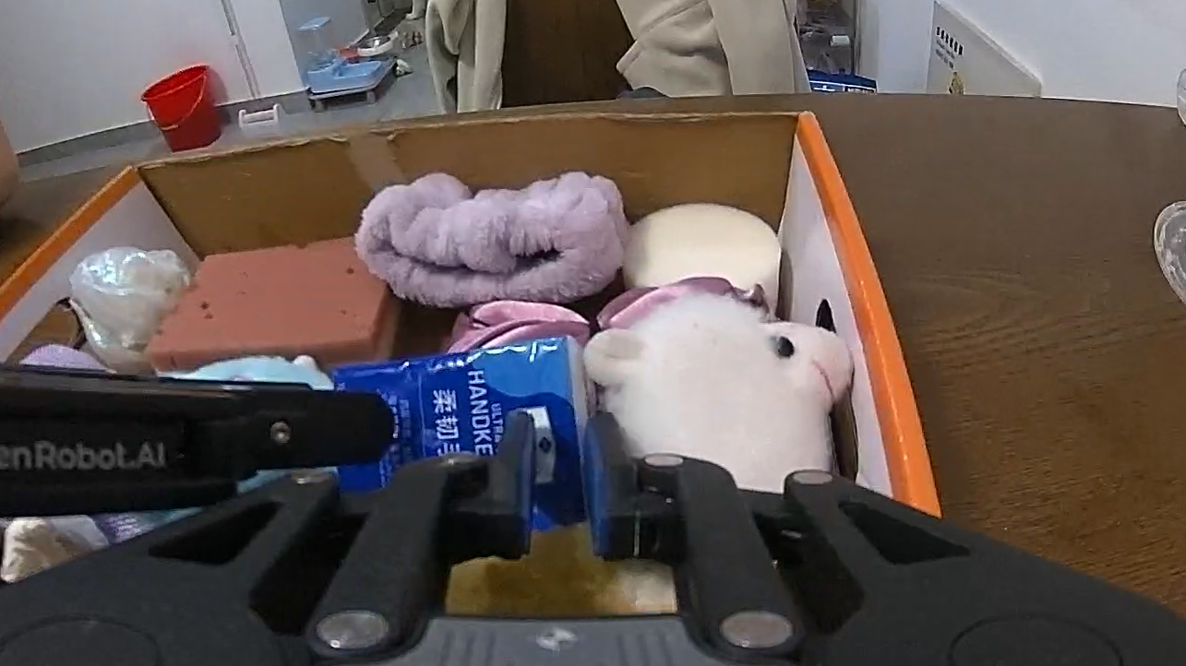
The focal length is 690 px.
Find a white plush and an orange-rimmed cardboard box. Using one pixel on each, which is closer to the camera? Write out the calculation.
White plush: pixel (702, 376), depth ≈ 14.6 cm
Orange-rimmed cardboard box: pixel (769, 164), depth ≈ 25.6 cm
Depths: 14.6 < 25.6
Closer to the camera: white plush
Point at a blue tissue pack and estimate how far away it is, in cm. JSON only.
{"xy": [451, 401], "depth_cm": 16.4}
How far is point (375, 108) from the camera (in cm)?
252.8
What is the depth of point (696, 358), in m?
0.150
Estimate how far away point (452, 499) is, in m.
0.091
